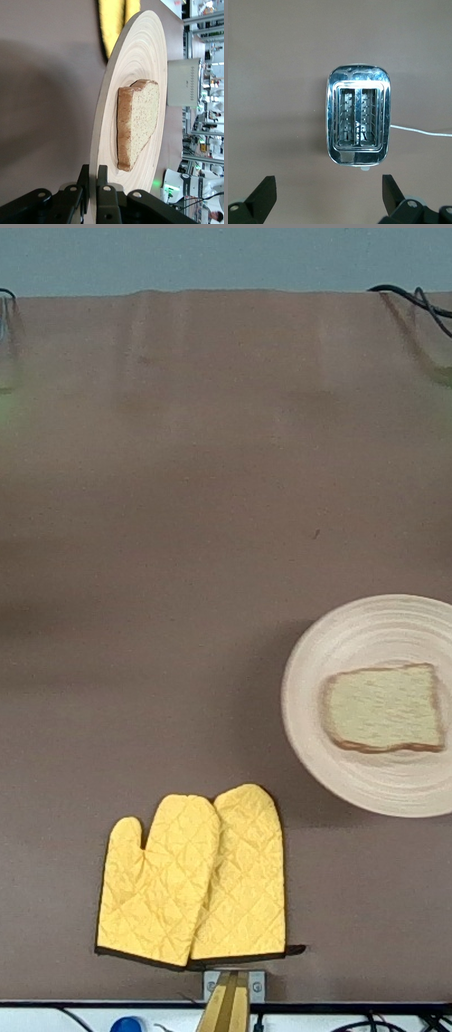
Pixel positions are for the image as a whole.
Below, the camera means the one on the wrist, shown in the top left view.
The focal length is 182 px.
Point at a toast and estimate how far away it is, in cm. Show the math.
Location: (139, 121)
Endpoints: (135, 163), (139, 80)
Apparent size = √((139 - 135)² + (163 - 80)²) = 83 px
Real size ≈ 12.1 cm
Depth = focal length × real size / apparent size = 182 × 12.1 / 83 = 26.5 cm
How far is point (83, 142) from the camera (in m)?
0.397
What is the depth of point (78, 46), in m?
0.371
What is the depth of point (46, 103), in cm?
30.4
